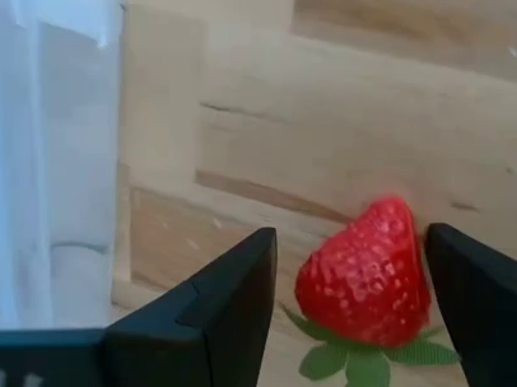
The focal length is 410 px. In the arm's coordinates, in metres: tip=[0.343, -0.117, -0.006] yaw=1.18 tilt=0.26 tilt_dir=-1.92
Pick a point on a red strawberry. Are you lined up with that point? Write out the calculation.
Red strawberry: at (364, 280)
Spot straight below the gripper: (355, 245)
Gap right in the picture ≈ 0.004 m
Gap up in the picture ≈ 0.001 m
Picture right, in the arm's axes = (cos(yaw), sin(yaw)) = (cos(1.18), sin(1.18)) = (0.381, 0.925)
Picture up, in the arm's axes = (-sin(yaw), cos(yaw)) = (-0.925, 0.381)
Move = gap right × picture right + gap up × picture up = 0.004 × (0.381, 0.925) + 0.001 × (-0.925, 0.381) = (0.001, 0.004) m
Goal = tip + move = (0.343, -0.117) + (0.001, 0.004) = (0.344, -0.113) m
Length of the move = √(0.001² + 0.004²) = 0.004 m
Lined up (within 0.02 m)? 0.004 < 0.02, so yes
